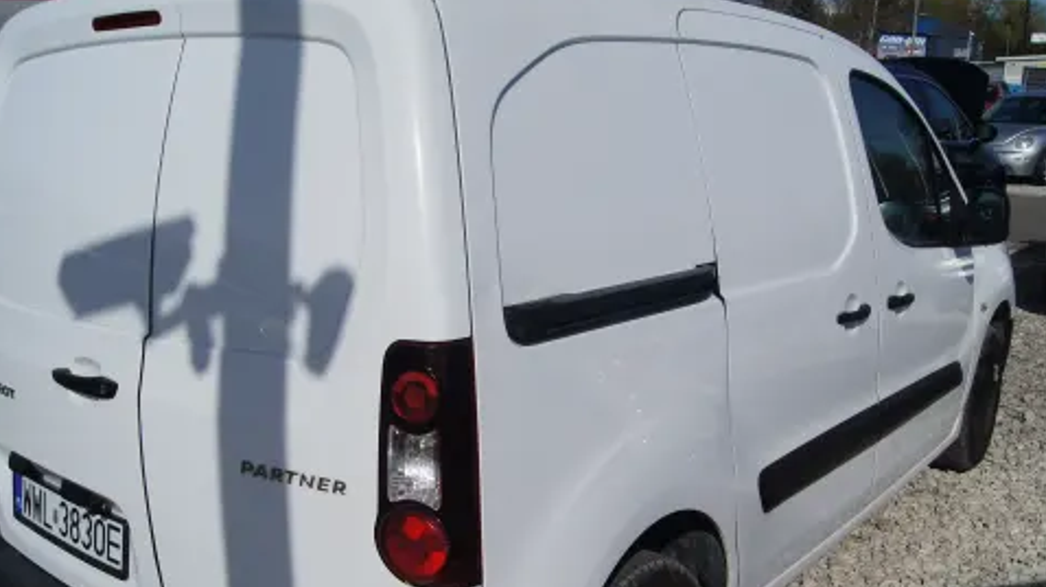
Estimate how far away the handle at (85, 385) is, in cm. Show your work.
Endpoints: (51, 375), (118, 389)
Physical size ≈ 14.3 cm
Size in the image = sqrt((118 - 51)^2 + (389 - 375)^2) = 68 px
Focal length ≈ 1050 px
Distance = focal length * physical size / size in the image = 1050 * 14.3 / 68 = 220.8 cm
